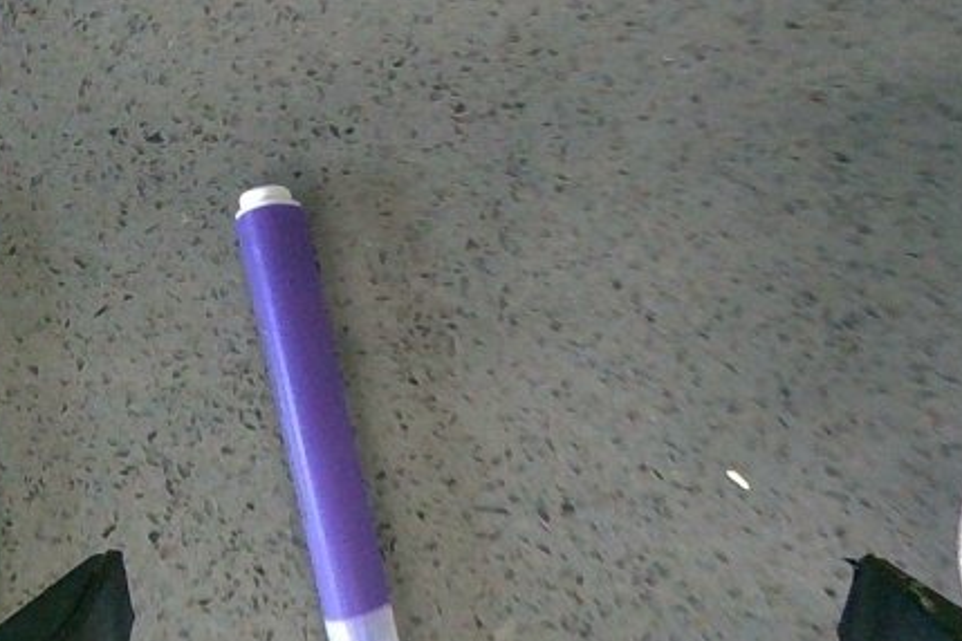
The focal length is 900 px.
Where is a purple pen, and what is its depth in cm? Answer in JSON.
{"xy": [274, 238], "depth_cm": 19.4}
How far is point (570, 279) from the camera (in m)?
0.203
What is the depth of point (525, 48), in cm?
20.6
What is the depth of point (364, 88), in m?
0.207
